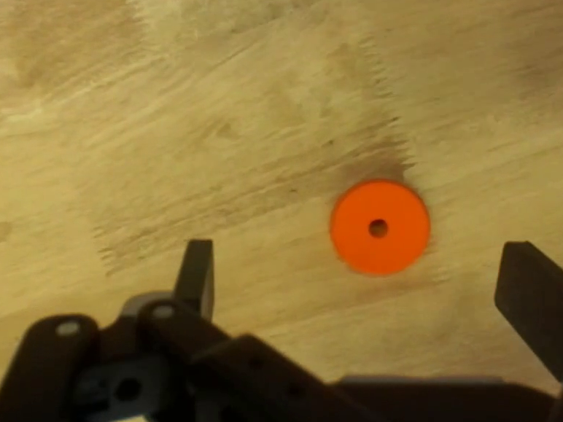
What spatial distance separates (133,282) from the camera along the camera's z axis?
229 millimetres

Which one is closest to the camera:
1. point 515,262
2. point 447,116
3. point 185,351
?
point 185,351

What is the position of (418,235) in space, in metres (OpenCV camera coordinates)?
(0.053, 0.009, 0.209)

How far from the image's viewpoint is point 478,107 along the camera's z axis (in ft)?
0.680

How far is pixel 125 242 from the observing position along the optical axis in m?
0.226

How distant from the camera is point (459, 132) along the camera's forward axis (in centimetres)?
20.9

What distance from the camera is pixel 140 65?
0.214 metres

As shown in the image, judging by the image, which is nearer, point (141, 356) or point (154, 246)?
point (141, 356)

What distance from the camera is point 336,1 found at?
0.205 metres

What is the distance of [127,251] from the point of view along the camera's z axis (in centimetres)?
22.7

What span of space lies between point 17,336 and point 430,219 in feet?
0.613

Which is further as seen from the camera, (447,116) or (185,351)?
(447,116)

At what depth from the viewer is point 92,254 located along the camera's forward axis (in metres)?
0.228

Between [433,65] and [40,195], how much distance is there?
17.0 cm

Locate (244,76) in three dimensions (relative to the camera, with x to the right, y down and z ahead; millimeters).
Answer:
(-15, -54, 212)

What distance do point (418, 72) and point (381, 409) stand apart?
151 mm

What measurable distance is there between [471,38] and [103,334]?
169mm

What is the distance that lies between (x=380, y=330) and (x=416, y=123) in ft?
0.280

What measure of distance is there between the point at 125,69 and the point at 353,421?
18.0 centimetres

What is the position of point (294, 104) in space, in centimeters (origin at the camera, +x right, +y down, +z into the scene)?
(0.5, -4.2, 21.2)

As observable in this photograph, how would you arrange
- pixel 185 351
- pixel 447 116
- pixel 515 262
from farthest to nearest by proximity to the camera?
pixel 447 116 > pixel 515 262 > pixel 185 351

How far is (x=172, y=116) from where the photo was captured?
216mm

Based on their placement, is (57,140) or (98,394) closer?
(98,394)
